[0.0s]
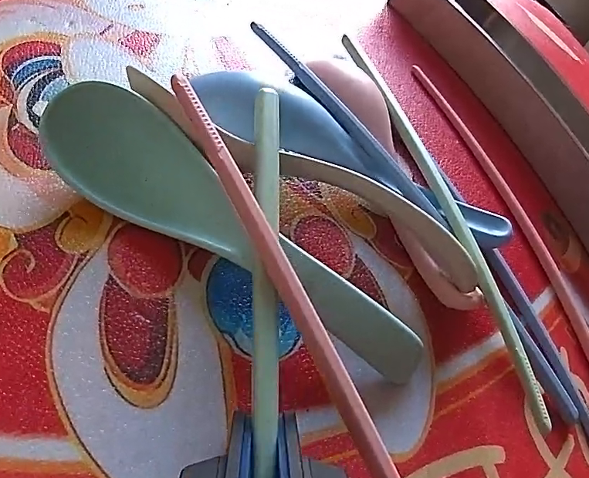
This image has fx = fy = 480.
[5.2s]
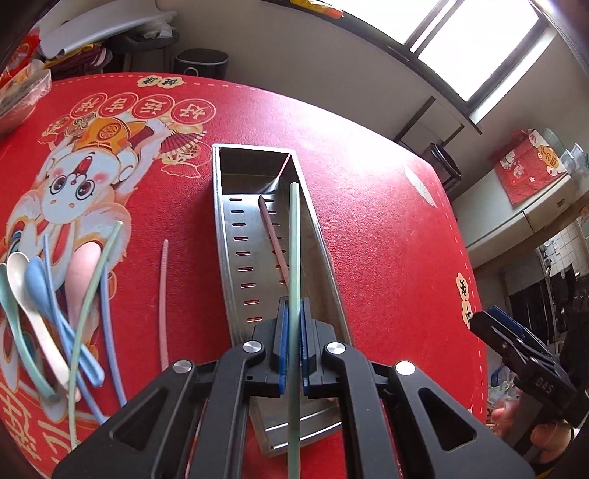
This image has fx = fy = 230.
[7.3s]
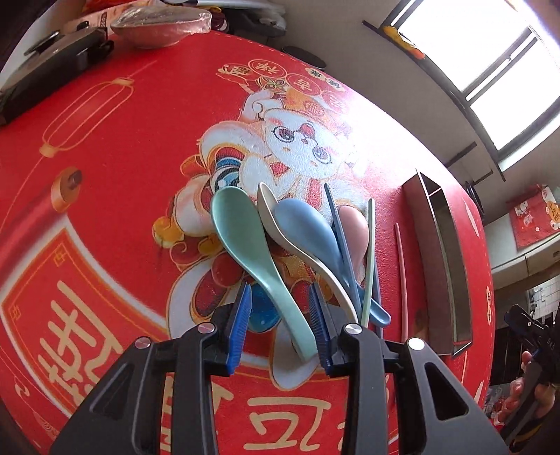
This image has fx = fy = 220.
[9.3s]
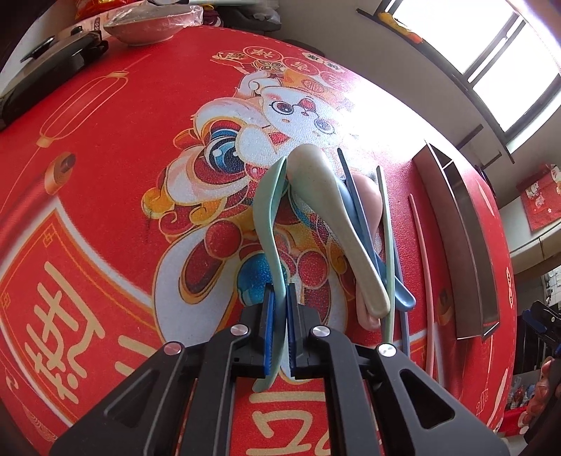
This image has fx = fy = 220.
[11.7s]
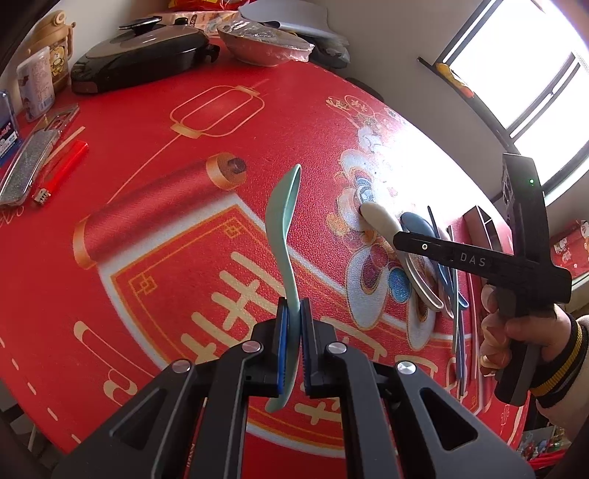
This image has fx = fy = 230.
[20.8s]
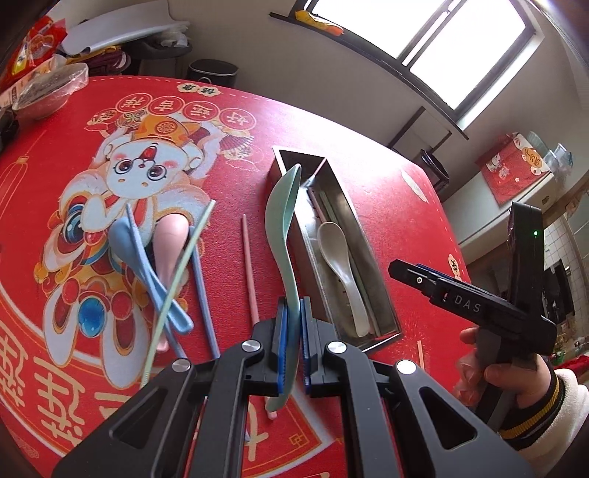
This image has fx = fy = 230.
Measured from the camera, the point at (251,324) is 20.8cm away.
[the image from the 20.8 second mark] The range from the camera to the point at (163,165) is 25.1cm.
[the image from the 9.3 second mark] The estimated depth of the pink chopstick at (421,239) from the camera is 19.7cm.
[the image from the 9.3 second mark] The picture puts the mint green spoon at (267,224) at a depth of 11.6cm.
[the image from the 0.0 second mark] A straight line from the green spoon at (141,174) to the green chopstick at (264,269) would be 5.1cm long.
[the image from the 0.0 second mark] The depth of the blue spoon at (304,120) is 17.2cm.
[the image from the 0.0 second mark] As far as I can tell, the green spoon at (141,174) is 14.0cm from the camera.
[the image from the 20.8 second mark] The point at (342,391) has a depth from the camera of 6.4cm.
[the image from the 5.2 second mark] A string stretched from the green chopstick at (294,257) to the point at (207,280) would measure 10.3cm.
